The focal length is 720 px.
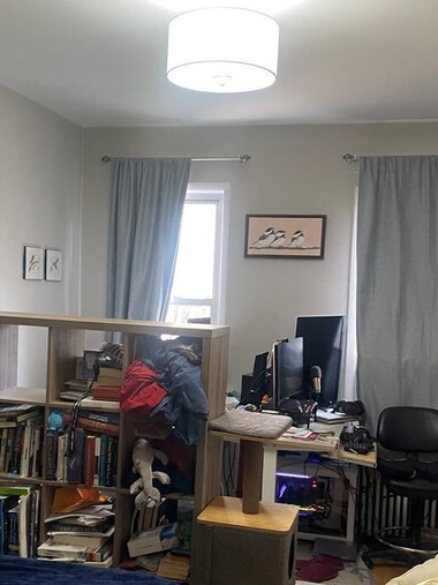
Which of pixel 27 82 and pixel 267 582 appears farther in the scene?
pixel 27 82

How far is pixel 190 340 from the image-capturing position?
3.14 meters

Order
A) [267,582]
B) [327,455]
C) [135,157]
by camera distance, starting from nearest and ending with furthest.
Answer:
1. [267,582]
2. [327,455]
3. [135,157]

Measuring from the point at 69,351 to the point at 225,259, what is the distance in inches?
80.0

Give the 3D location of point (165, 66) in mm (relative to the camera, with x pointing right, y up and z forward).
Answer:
(-283, 1166, 3849)

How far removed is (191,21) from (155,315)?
2.65m

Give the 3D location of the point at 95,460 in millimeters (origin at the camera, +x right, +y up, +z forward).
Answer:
(-546, -743, 3122)

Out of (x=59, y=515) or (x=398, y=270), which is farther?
(x=398, y=270)

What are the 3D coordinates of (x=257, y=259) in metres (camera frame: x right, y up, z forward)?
(0.27, 0.23, 5.11)

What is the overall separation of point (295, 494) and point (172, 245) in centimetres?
190

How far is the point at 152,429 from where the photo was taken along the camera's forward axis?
3061 mm

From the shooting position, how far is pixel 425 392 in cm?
471

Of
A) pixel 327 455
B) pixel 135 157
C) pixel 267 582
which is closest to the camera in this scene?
pixel 267 582

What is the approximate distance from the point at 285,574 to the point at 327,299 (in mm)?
2478

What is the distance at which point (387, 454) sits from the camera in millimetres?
4707

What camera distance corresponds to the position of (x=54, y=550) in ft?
10.0

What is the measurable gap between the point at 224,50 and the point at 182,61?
0.16 metres

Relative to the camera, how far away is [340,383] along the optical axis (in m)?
4.97

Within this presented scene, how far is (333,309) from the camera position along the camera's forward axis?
5003 mm

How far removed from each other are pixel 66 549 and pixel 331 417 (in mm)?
1995

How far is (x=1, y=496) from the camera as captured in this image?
10.5 ft

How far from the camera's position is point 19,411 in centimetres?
326
